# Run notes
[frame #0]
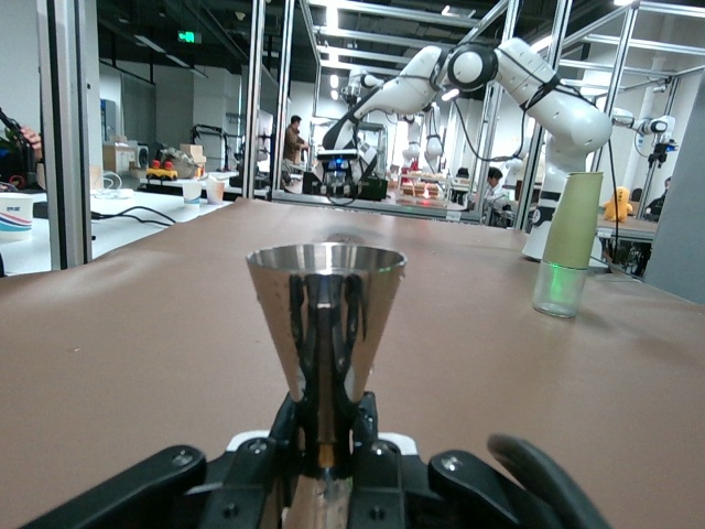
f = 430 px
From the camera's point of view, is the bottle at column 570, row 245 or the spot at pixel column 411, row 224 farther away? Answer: the spot at pixel column 411, row 224
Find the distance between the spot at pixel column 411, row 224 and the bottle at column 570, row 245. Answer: 98.0 centimeters
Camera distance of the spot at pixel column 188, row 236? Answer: 98.3 centimeters
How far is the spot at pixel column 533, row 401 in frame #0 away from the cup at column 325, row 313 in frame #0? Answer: 38.9 centimeters
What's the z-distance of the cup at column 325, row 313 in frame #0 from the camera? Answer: 10.6 centimeters
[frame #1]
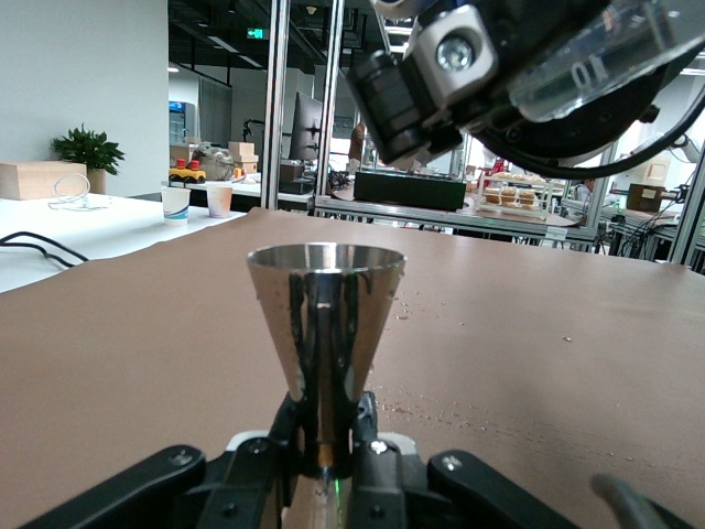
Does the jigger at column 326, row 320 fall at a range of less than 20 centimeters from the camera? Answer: yes
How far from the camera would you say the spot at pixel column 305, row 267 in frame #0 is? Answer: 13.8 centimeters
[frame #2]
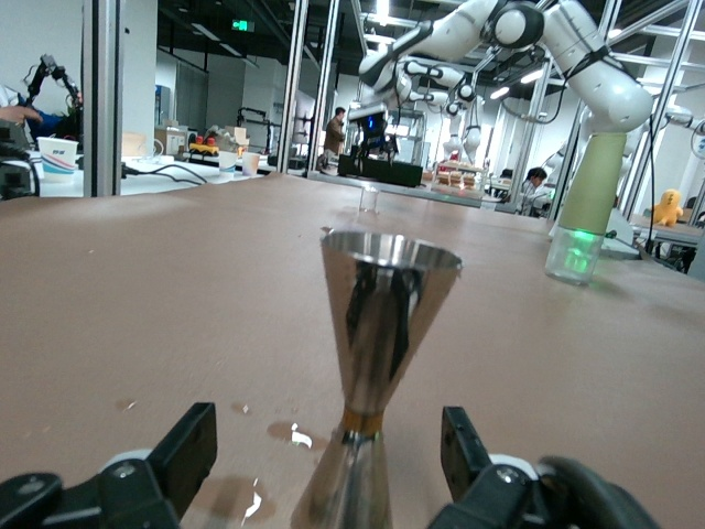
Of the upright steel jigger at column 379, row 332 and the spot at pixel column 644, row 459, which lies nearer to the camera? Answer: the upright steel jigger at column 379, row 332
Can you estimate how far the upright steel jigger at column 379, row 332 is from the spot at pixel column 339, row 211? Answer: 94.8 centimeters
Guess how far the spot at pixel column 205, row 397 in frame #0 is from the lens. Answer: 36.8 centimeters
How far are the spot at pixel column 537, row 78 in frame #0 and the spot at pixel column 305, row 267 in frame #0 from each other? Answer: 105.9 centimeters
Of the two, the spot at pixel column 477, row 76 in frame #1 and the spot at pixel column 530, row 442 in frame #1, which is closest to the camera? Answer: the spot at pixel column 477, row 76 in frame #1
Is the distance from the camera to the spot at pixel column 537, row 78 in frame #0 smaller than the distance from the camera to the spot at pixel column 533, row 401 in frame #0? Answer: no
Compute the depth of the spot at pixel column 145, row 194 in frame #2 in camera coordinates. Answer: 84.1 centimeters
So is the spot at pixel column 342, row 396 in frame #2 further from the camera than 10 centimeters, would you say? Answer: yes
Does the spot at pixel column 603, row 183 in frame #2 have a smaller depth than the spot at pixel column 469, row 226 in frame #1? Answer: yes
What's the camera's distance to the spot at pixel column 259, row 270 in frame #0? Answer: 10.8 centimeters
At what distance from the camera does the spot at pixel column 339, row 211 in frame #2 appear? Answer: 106.3 centimeters
